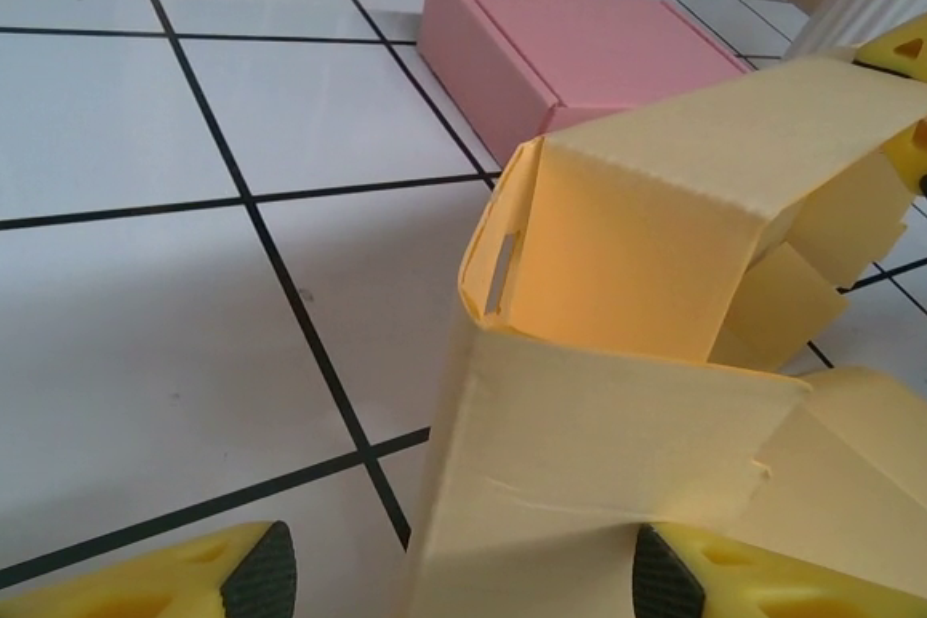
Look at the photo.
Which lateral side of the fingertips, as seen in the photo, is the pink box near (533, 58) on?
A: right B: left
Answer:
A: right
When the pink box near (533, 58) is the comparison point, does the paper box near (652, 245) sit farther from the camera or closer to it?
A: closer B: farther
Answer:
A: closer
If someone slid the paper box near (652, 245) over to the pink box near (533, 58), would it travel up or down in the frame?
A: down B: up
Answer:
B: up
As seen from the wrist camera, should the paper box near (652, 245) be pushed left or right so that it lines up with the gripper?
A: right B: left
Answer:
B: left
